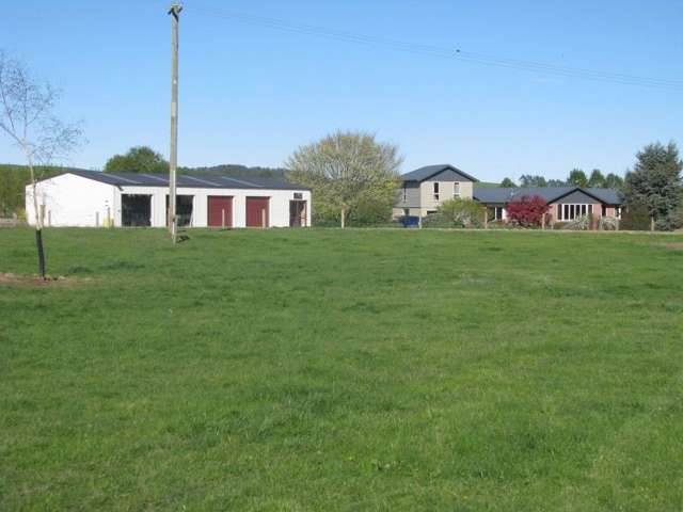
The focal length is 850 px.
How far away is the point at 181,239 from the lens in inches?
1259

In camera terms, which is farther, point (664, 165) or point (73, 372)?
point (664, 165)

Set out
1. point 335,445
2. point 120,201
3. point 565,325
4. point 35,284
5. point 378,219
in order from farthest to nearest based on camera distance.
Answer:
point 378,219
point 120,201
point 35,284
point 565,325
point 335,445

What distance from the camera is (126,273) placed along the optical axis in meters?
19.9

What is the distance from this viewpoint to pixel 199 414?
7.39m

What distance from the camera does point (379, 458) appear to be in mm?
6301

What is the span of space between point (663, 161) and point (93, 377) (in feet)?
223

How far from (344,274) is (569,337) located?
374 inches

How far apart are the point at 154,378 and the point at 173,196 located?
2513cm

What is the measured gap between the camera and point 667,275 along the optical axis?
21188 mm

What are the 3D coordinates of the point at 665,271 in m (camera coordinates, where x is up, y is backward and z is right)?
(-0.40, -22.30, 8.46)

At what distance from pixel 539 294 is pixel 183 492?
12693 mm

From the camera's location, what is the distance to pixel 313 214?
75875 millimetres

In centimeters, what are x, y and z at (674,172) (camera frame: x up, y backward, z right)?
(683, -6956, 2717)

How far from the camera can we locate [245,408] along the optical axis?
7613 millimetres

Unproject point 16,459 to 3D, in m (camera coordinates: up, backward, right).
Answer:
(-1.46, -6.12, -2.33)

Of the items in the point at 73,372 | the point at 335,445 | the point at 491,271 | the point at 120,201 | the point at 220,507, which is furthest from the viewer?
the point at 120,201

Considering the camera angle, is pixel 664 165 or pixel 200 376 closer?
pixel 200 376

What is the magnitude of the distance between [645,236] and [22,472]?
3447cm

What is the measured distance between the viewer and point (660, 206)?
6925 cm

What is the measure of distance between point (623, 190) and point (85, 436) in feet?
236

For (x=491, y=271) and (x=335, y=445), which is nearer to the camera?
(x=335, y=445)

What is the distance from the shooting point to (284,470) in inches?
237
